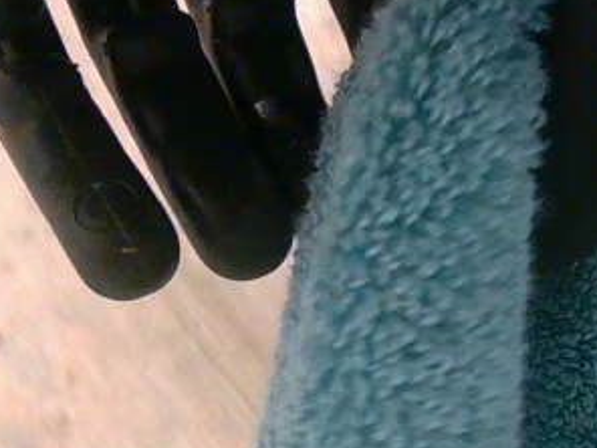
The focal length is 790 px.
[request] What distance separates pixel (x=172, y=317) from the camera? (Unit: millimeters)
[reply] 665 millimeters
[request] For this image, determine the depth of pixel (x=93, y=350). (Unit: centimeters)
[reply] 64.4 centimeters
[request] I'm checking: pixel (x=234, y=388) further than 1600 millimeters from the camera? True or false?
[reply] False
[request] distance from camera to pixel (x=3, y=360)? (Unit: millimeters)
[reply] 629 millimeters
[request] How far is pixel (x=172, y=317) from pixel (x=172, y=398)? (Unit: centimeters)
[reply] 6.8 centimeters
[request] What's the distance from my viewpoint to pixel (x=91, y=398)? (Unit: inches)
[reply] 24.8 inches
